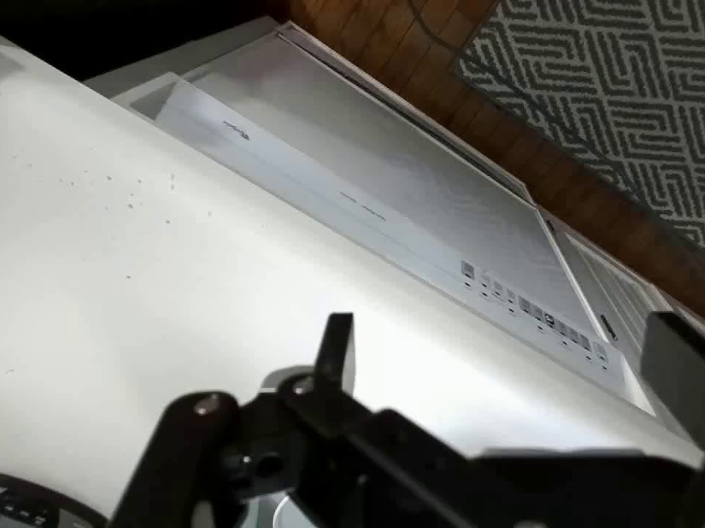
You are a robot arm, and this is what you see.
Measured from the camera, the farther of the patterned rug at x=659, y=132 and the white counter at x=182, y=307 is the patterned rug.
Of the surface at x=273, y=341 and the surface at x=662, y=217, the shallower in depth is the surface at x=273, y=341.
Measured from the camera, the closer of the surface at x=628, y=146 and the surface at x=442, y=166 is the surface at x=442, y=166.
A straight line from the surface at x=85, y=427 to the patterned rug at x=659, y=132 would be 121.7 cm long.
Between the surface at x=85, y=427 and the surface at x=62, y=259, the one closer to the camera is the surface at x=62, y=259.
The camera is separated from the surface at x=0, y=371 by 46.7 cm.
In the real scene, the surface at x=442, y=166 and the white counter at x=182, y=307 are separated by 60.5 cm, point to point.
